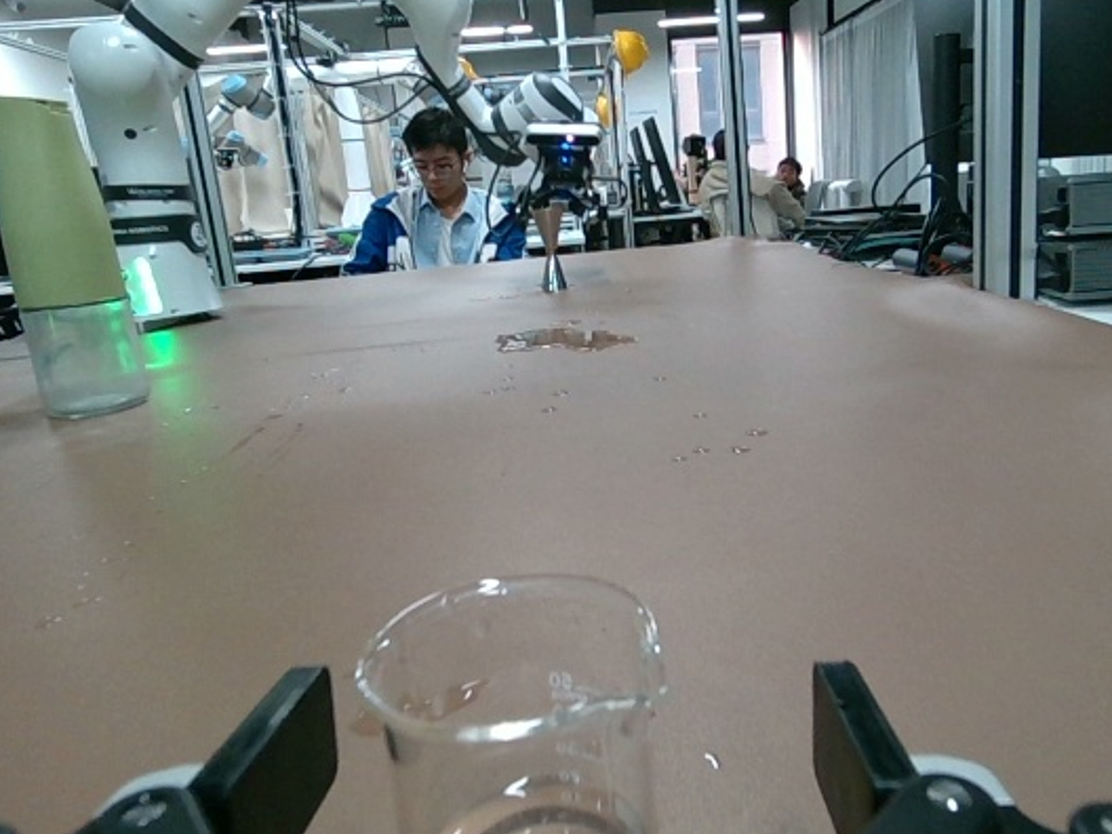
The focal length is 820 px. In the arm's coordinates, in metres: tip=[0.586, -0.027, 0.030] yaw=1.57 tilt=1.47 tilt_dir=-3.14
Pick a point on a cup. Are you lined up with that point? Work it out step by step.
Cup: at (514, 687)
Going straight down, the gripper lands at: (591, 829)
Error right in the image ~ -0.022 m
Error up in the image ~ 0.047 m
Image right, in the arm's axes = (cos(yaw), sin(yaw)) = (cos(1.57), sin(1.57)) = (0.001, 1.000)
Image up, in the arm's axes = (-sin(yaw), cos(yaw)) = (-1.000, 0.001)
Move = error right * image right + error up * image up = -0.022 * (0.001, 1.000) + 0.047 * (-1.000, 0.001) = (-0.047, -0.022) m
Target = tip + move = (0.586, -0.027) + (-0.047, -0.022) = (0.539, -0.049) m
Length of the move = sqrt((-0.047)**2 + (-0.022)**2) = 0.052 m
Lined up (within 0.02 m)? 0.052 >= 0.02, so no
